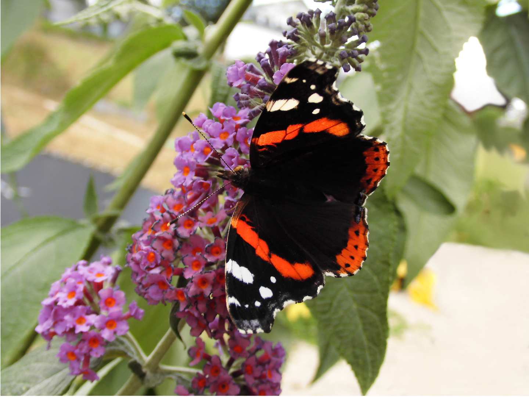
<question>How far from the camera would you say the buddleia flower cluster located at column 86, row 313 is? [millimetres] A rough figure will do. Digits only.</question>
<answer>110</answer>
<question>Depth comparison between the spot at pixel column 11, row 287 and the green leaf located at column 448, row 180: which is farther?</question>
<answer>green leaf located at column 448, row 180</answer>
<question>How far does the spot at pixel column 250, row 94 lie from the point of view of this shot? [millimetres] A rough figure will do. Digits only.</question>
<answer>107</answer>
